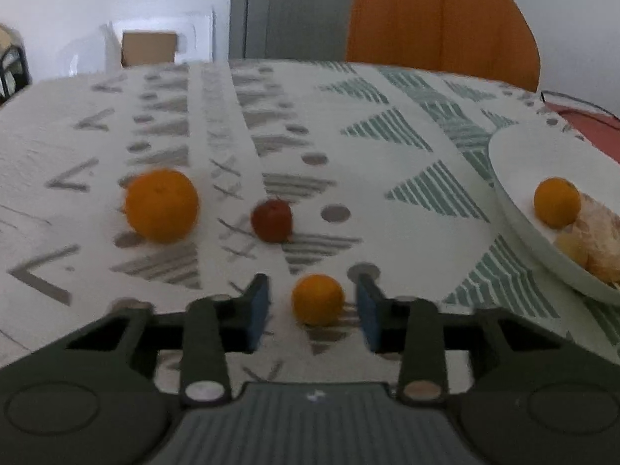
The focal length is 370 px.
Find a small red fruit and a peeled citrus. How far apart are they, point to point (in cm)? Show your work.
Small red fruit: at (272, 220), depth ≈ 20.1 cm
Peeled citrus: at (603, 240), depth ≈ 19.7 cm
Offset across the image ≈ 22.2 cm
Depth offset = 20.1 − 19.7 = 0.4 cm
Distance = √(offset across the image² + depth offset²) = √(22.2² + 0.4²) = 22.2 cm
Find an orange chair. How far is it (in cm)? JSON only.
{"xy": [439, 16], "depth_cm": 68.4}
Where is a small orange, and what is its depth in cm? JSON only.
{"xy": [317, 300], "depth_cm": 15.6}
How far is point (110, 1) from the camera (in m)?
1.24
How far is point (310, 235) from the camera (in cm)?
21.3
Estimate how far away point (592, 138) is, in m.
0.42
